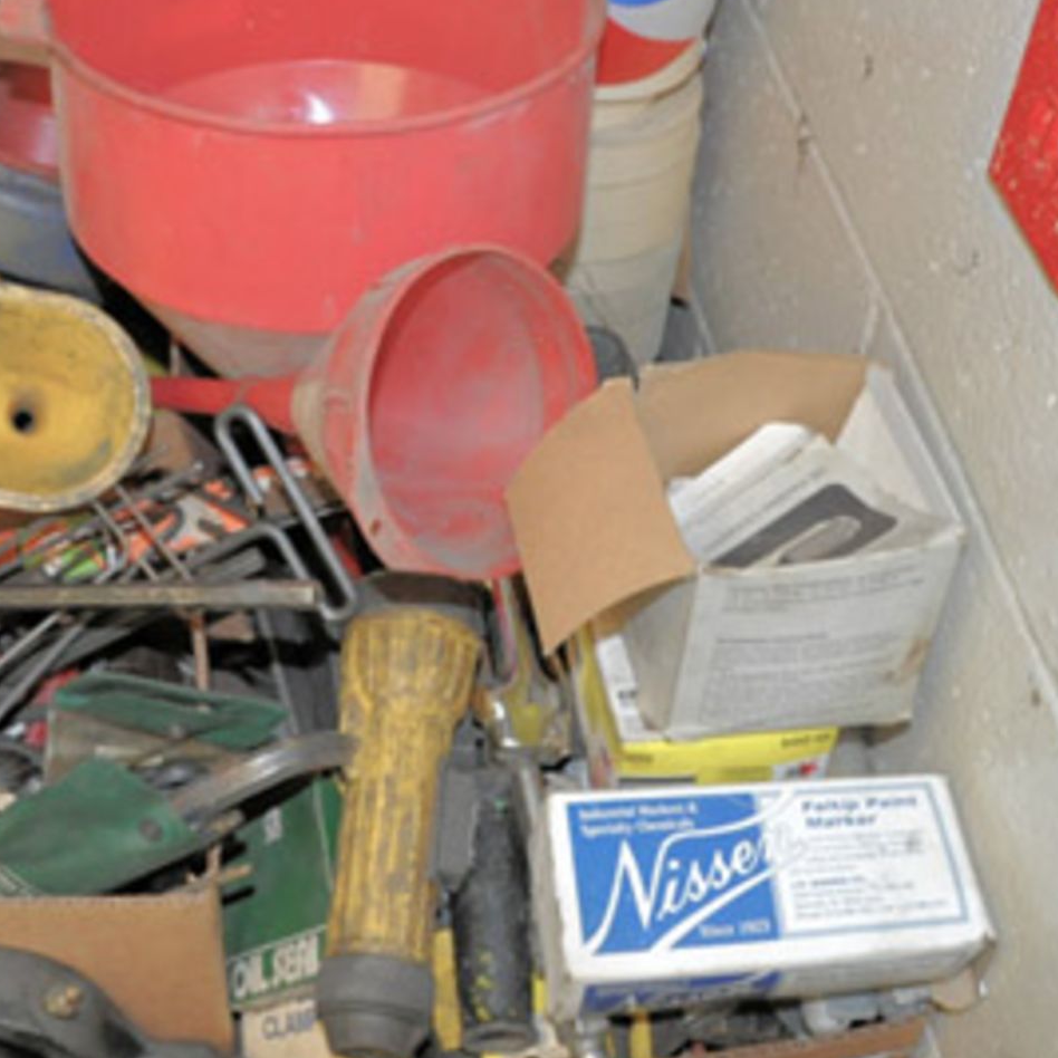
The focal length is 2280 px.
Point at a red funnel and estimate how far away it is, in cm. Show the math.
Location: (427, 404)
Edge pixels: (320, 460), (578, 323)
Apparent size = √((578 − 320)² + (460 − 323)²) = 292 px
True size ≈ 11.8 cm
Depth = focal length × true size / apparent size = 2280 × 11.8 / 292 = 92.1 cm
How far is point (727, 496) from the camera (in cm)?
85.5
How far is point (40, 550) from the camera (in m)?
0.953
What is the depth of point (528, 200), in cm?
88.1
